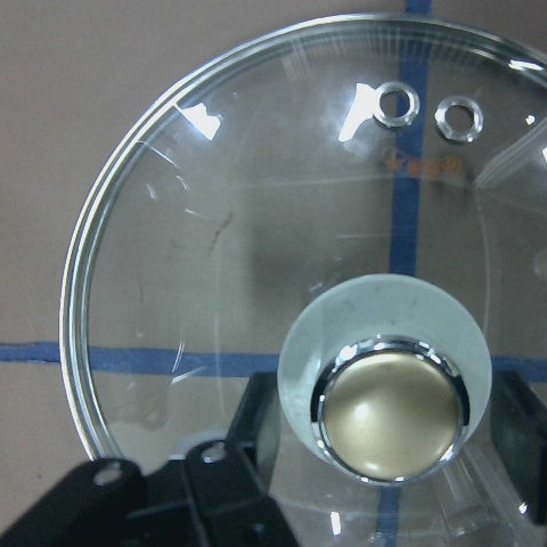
> Please report the left/right offset of the brass knob at x=393, y=410 from the gripper. Measure in meters.
right 0.001
> At what distance from the camera does the brass knob at x=393, y=410 appear, in meters? Just the number.
0.142
